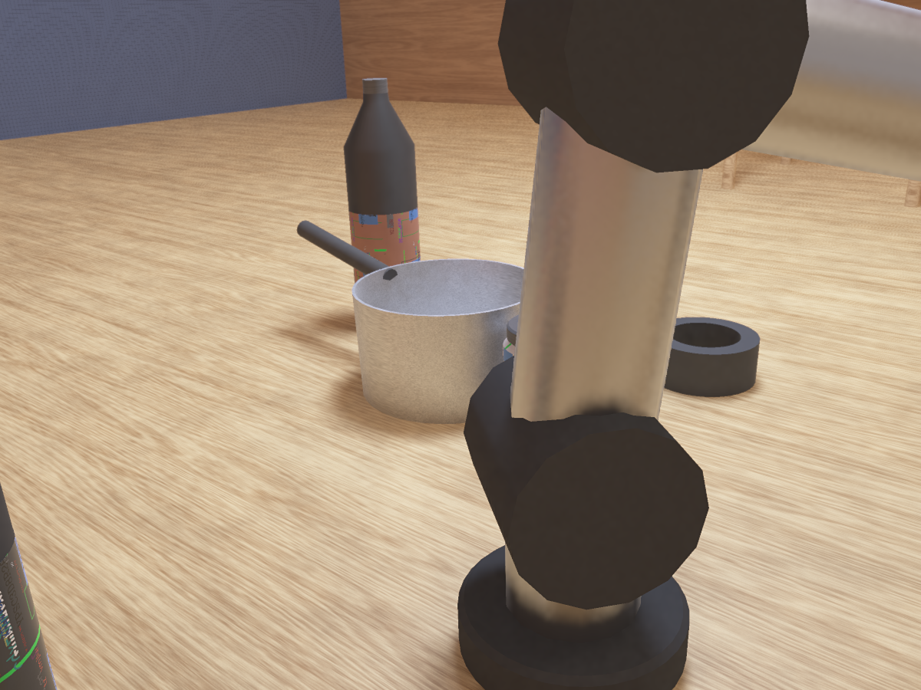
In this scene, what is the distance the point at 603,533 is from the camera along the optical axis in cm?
42.7

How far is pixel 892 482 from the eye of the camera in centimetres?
68.8

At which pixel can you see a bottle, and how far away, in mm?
(381, 181), 987 mm

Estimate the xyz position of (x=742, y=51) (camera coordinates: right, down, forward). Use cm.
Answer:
(12.0, -12.5, 35.0)

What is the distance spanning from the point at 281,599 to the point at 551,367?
0.927 ft

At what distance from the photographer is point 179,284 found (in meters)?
1.291

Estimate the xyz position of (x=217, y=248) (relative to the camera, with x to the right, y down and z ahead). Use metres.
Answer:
(-0.445, -0.178, 1.502)

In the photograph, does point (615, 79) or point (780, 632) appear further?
point (780, 632)

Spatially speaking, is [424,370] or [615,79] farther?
[424,370]

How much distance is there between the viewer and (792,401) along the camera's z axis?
2.748 feet

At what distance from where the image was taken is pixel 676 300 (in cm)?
42.3

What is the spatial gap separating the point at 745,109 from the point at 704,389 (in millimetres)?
529

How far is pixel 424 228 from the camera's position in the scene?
1596mm

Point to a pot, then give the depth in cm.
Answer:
[426,348], 78.5 cm

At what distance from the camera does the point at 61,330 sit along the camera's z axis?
111.1 cm

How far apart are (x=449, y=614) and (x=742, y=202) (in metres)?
1.403

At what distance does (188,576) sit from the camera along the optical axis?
0.601 m

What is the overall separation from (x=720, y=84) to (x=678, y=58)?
23 mm

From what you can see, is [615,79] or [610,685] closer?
[615,79]
